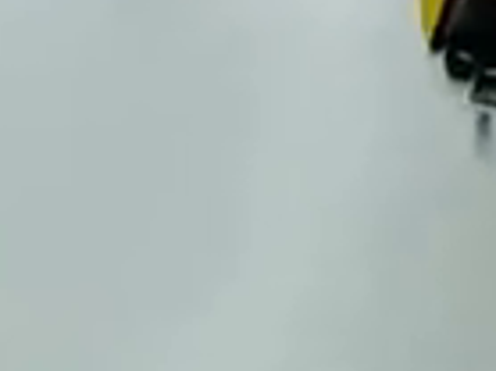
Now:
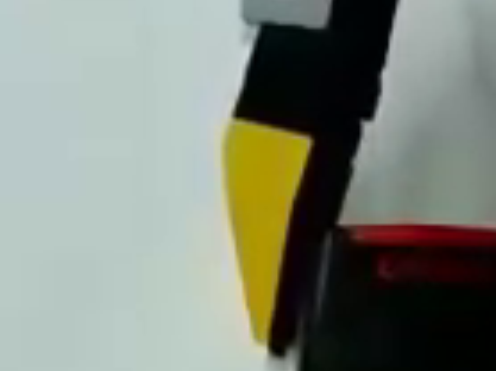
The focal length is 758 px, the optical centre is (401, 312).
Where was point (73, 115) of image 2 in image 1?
[130, 129]
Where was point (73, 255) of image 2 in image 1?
[122, 257]
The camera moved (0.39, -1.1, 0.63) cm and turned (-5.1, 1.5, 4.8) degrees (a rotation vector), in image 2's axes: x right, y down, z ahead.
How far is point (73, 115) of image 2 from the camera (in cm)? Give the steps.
Match in image 1: (130, 129)
Lens distortion: too large to triangulate
Depth ≈ 23.8 cm
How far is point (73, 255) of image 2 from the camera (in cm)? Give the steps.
Match in image 1: (122, 257)
Lens distortion: too large to triangulate
Depth ≈ 19.4 cm
